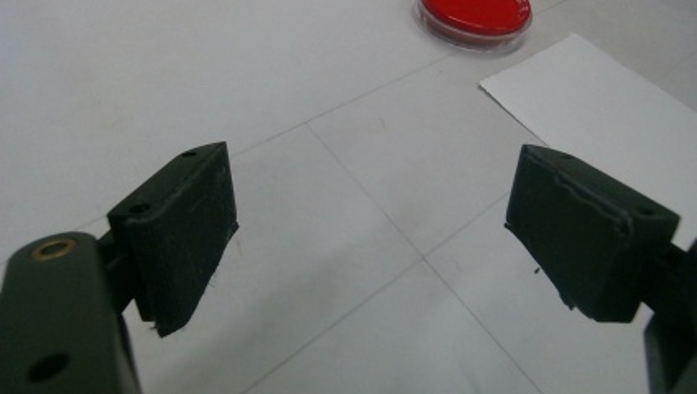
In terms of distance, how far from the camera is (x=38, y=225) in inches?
5.70

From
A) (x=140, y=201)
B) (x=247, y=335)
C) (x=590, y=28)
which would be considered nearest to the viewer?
(x=140, y=201)

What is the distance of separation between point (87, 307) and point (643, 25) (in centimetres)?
37.4

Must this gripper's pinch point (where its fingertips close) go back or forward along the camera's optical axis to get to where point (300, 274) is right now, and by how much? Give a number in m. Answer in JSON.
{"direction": "forward", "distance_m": 0.037}

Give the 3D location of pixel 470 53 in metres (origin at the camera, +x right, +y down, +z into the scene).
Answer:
(0.080, -0.095, 0.234)

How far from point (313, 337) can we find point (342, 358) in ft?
0.04

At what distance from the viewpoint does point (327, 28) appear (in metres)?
0.23

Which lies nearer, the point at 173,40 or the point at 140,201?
the point at 140,201

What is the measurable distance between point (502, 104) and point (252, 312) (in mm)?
178

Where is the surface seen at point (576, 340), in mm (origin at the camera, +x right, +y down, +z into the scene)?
(91, 57, 141)

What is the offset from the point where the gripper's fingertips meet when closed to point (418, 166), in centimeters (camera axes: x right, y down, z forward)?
(3.0, -1.1, 7.3)

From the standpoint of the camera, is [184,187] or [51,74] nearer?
[184,187]

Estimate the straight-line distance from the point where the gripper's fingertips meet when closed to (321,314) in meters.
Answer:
0.06

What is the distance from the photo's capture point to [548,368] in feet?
0.44

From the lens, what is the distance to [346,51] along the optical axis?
22.3 cm

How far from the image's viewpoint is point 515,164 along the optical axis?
187 millimetres

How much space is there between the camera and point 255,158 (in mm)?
174

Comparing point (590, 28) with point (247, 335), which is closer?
point (247, 335)

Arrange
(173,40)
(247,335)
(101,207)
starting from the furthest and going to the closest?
(173,40) → (101,207) → (247,335)

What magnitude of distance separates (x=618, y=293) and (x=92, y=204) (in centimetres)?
18.4

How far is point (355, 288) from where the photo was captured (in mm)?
144

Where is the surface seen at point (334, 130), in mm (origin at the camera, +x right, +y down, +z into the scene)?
(-7, -35, 188)

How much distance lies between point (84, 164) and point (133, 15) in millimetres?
116

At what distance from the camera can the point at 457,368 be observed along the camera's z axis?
0.433 feet

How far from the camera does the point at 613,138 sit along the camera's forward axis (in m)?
0.20

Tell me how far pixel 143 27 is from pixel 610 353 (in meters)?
0.29

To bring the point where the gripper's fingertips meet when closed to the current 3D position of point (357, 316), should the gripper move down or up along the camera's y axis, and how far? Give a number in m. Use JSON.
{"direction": "down", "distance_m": 0.051}
